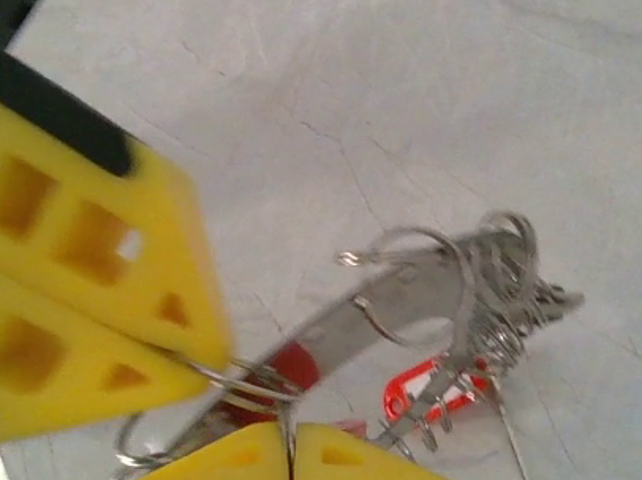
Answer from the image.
extra camera distance the point at (x=342, y=278) compared to the point at (x=70, y=150):
21.5 centimeters
the point at (x=212, y=185) depth value:
33.6 centimeters
depth of the point at (x=293, y=78):
35.1 centimeters
